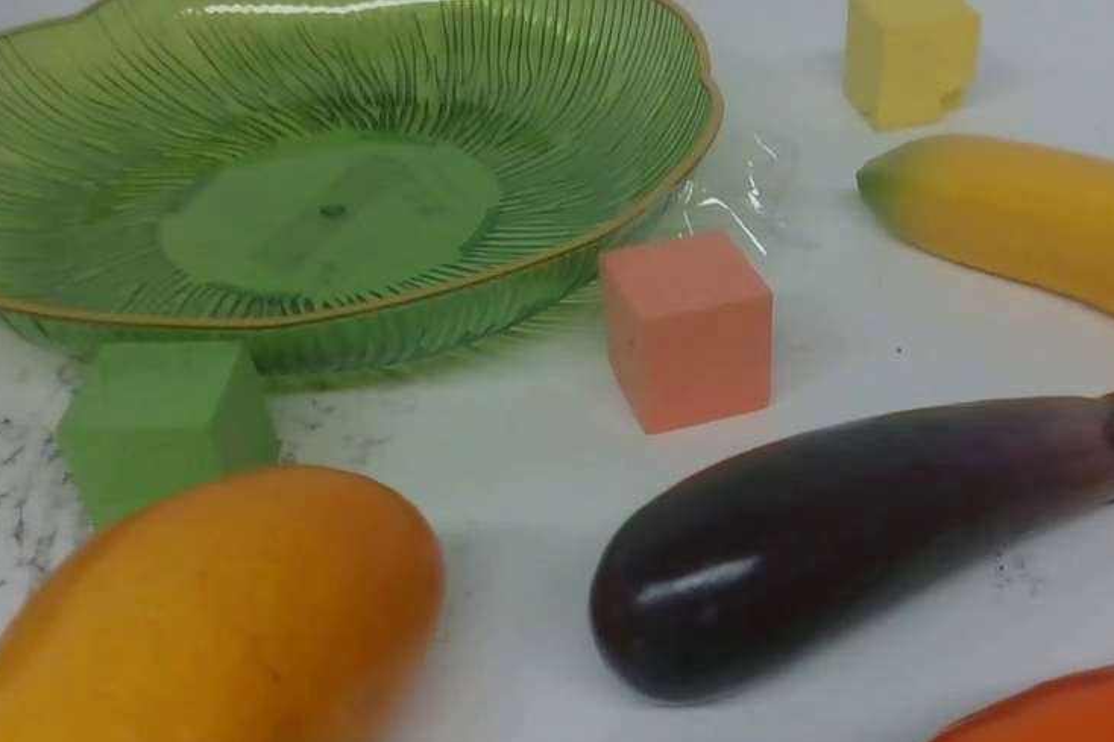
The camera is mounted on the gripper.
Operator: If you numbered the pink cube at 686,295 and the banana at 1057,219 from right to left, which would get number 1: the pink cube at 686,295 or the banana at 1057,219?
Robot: the banana
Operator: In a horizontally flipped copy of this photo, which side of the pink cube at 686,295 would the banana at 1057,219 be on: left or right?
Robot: left
